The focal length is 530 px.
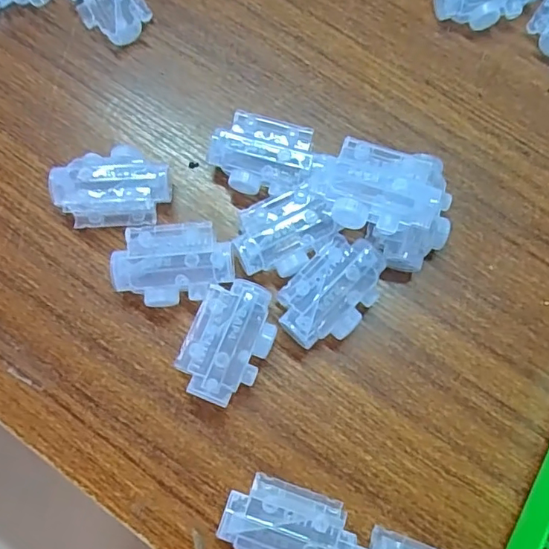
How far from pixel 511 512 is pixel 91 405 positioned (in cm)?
24.6

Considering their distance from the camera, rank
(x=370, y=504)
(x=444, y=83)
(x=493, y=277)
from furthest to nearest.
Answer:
(x=444, y=83), (x=493, y=277), (x=370, y=504)

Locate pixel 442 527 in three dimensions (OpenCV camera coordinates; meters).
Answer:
(0.094, 0.141, 0.294)

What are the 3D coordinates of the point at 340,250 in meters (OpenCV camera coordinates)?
(0.038, -0.014, 0.306)

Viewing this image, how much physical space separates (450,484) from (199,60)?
31.6cm

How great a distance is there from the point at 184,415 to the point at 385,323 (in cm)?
13.2

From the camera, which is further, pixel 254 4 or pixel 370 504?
pixel 254 4

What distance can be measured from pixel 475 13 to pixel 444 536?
0.34 meters

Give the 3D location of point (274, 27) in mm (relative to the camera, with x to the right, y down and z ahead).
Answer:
(0, -175, 373)

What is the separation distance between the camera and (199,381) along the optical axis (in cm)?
28.7

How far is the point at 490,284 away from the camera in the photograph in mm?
330

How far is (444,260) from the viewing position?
1.089 ft

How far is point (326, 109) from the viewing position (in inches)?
14.11

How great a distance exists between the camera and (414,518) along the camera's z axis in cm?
29.4

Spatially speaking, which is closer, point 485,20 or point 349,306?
point 349,306

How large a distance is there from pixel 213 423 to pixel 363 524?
10.1 cm

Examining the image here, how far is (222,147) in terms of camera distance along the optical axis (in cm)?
32.6

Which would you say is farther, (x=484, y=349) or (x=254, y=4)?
(x=254, y=4)

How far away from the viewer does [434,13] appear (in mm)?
377

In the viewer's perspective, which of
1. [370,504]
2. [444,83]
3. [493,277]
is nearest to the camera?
[370,504]

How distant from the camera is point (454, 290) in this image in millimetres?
328

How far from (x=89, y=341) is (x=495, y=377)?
0.24 m

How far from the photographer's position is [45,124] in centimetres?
34.9
